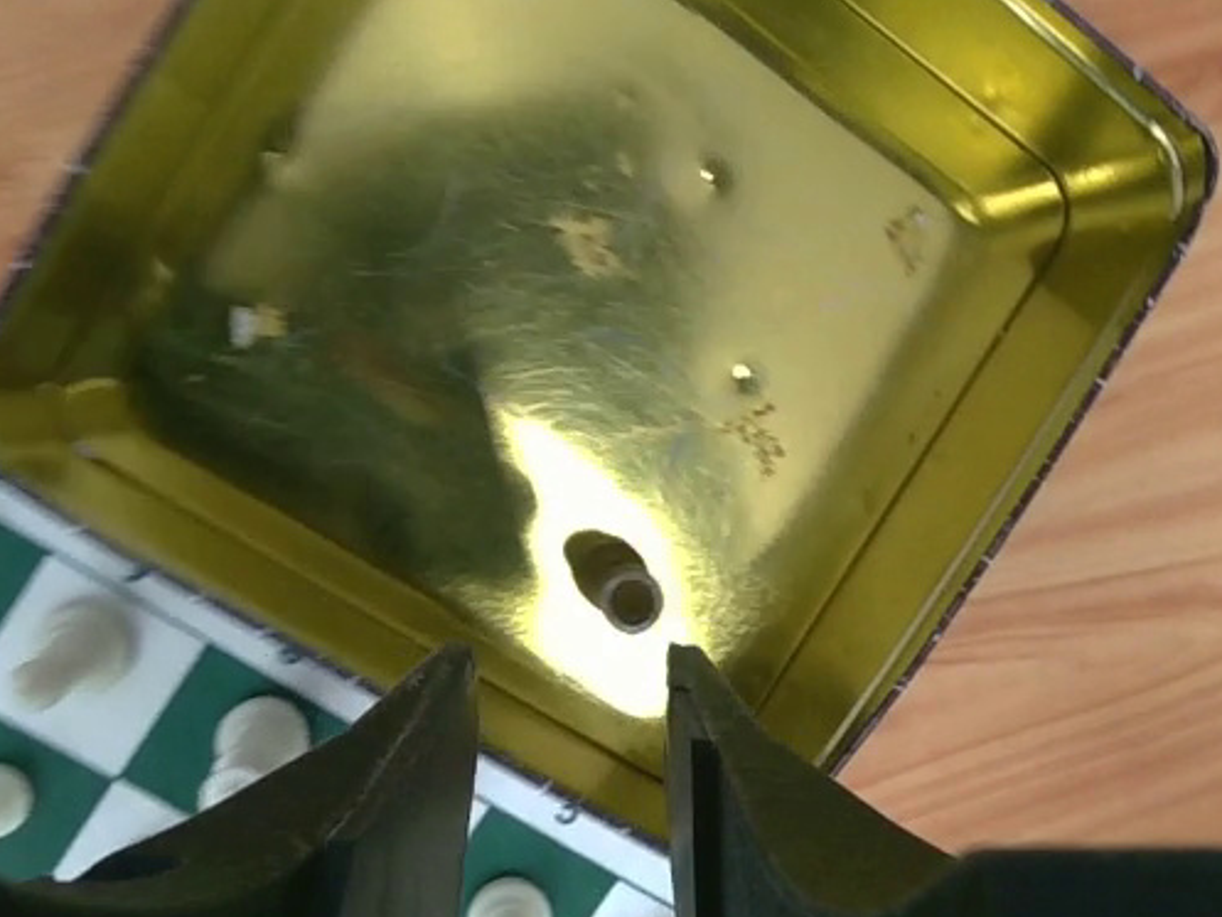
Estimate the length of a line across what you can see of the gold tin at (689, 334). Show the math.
Real size ≈ 17.3 cm
Opposite edges: (177, 16), (1004, 530)
Size in pixels = √((1004 − 177)² + (530 − 16)²) = 974 px
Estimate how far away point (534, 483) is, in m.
0.237
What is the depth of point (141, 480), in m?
0.223
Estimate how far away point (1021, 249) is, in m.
0.245
